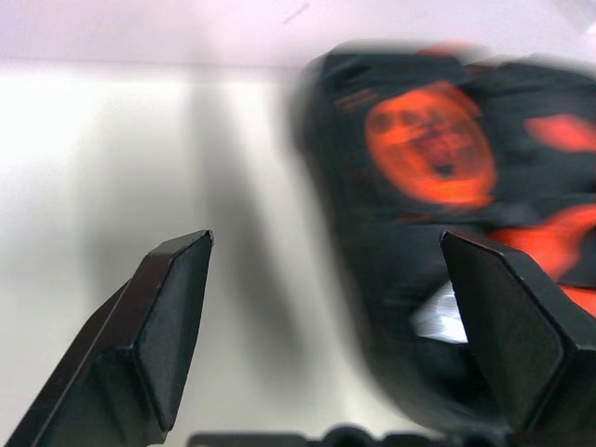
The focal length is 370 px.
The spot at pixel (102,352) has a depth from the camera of 0.057 meters.
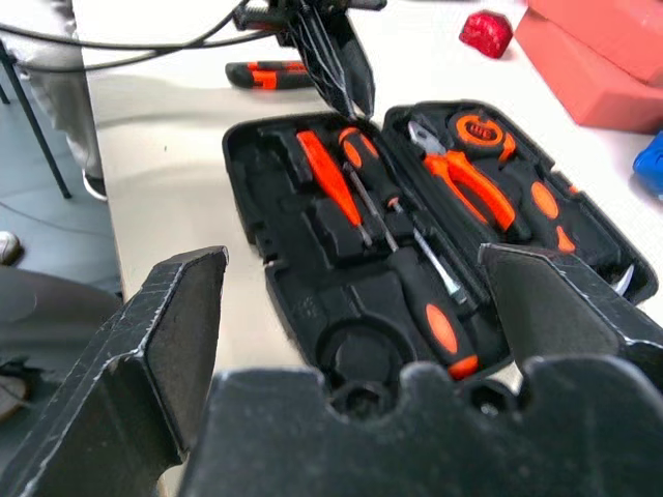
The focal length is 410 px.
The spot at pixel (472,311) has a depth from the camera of 0.265 meters.
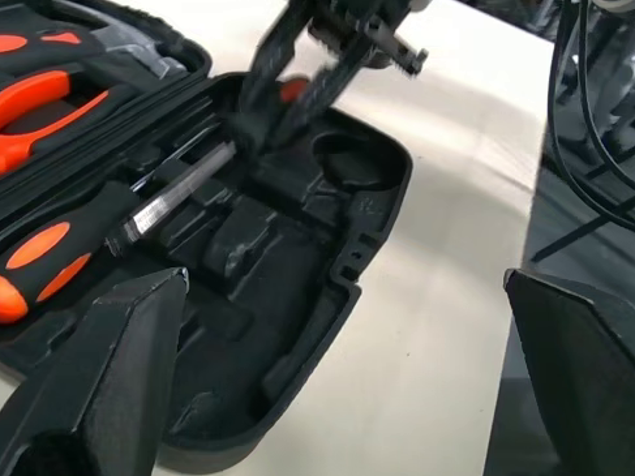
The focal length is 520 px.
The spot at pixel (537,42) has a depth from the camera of 0.672 meters.
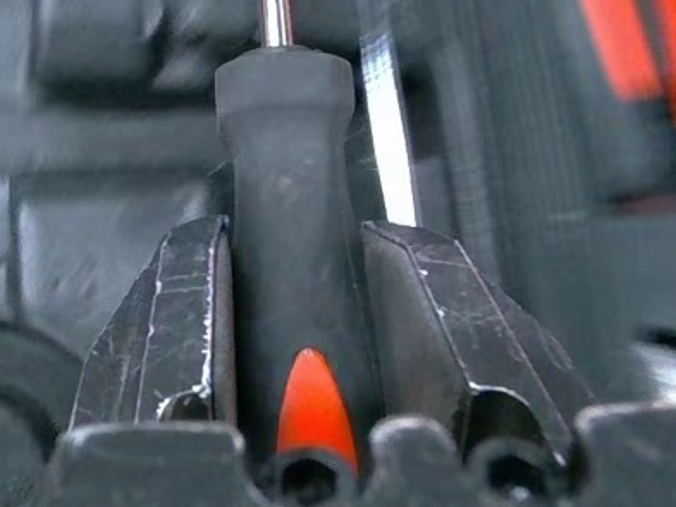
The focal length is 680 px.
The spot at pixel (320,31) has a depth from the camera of 0.125 meters.
